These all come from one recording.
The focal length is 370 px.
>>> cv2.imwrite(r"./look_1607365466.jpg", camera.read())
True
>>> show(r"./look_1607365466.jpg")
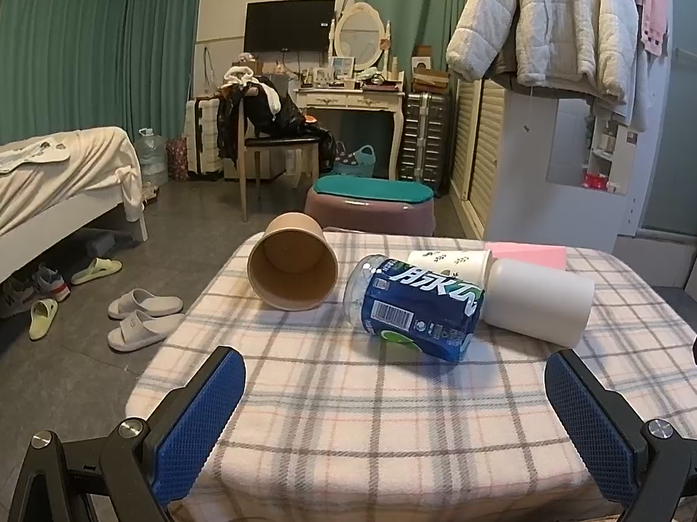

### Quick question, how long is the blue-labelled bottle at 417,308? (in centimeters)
11.4

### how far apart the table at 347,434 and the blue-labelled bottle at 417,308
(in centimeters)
11.2

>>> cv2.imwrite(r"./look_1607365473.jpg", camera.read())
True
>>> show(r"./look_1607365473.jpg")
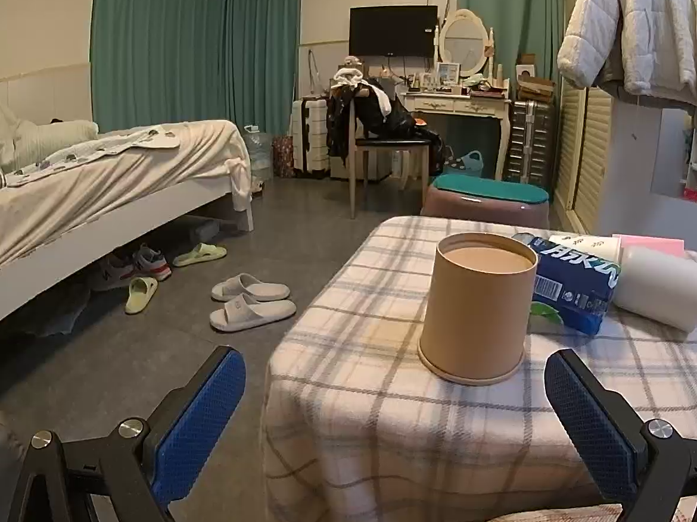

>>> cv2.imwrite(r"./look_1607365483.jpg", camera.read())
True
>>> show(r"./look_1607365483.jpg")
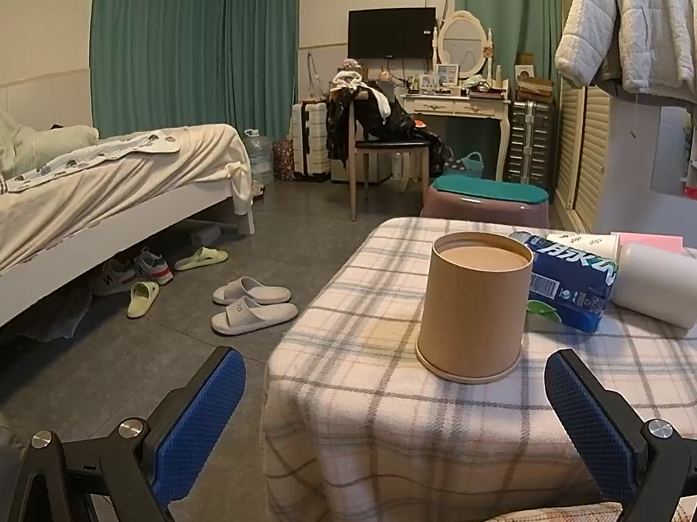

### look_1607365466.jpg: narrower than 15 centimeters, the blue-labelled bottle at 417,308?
Yes.

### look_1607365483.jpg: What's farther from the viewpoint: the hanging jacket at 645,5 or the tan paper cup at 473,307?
hanging jacket

